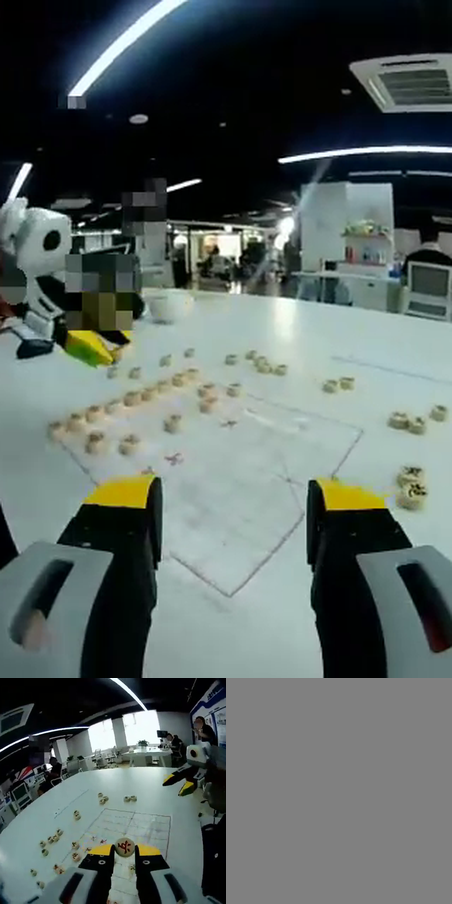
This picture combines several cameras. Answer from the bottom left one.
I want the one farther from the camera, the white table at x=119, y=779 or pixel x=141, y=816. white table at x=119, y=779
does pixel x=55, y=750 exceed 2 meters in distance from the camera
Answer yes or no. Yes
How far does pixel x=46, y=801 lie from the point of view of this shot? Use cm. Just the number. 63.2
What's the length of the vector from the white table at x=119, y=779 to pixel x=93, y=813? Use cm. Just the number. 32.8
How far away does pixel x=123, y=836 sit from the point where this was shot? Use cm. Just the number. 24.8
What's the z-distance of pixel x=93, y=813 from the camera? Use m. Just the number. 0.376
